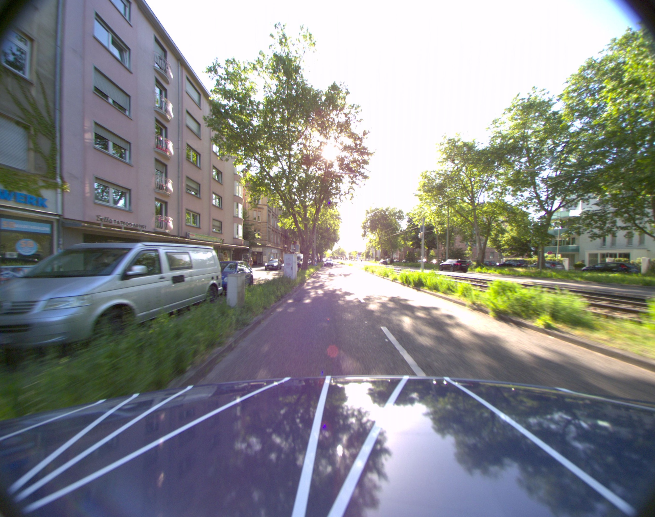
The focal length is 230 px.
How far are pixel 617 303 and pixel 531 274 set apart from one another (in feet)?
52.8

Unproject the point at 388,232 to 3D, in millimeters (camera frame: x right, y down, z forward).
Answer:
(18112, -8771, 69507)

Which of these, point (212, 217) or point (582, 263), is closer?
point (212, 217)

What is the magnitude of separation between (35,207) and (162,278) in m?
9.57

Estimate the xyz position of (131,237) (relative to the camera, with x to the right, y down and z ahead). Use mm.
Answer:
(-12219, -1472, 14225)

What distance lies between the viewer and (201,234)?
21.9m

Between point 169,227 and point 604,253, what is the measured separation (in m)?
56.2

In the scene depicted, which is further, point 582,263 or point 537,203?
point 582,263

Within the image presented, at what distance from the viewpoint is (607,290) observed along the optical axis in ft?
38.1

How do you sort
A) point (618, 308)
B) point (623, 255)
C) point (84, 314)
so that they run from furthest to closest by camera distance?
point (623, 255)
point (618, 308)
point (84, 314)

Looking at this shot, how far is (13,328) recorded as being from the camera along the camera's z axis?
3.19 m

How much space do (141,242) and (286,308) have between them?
42.4 ft

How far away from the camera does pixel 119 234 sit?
12.9 m

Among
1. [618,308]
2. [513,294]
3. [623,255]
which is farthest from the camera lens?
[623,255]

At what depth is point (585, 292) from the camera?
11.0m

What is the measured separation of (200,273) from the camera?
6.96 meters

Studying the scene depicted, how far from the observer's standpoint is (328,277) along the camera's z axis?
20887 mm

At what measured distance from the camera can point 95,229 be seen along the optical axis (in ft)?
36.8

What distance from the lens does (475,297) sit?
7830 mm

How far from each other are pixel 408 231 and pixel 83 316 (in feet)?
217

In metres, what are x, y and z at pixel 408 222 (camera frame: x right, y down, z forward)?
(19.77, -9.72, 57.16)

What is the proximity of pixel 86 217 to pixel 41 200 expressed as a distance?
1.71 meters
